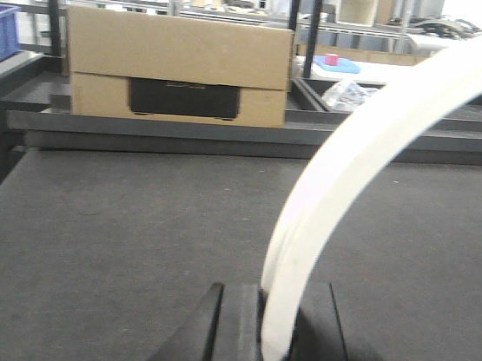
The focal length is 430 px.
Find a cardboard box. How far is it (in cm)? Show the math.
Position in the image: (140, 65)
Opposite edges: (70, 59), (288, 78)
Apparent span = √((288 − 70)² + (78 − 59)²) = 219 px
Real span ≈ 47.0 cm
Depth = focal length × real span / apparent span = 430 × 47.0 / 219 = 92.3 cm
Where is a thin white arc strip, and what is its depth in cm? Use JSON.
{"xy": [443, 82], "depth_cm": 8.3}
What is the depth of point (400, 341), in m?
0.533
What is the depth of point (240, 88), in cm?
99.5
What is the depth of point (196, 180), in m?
0.872
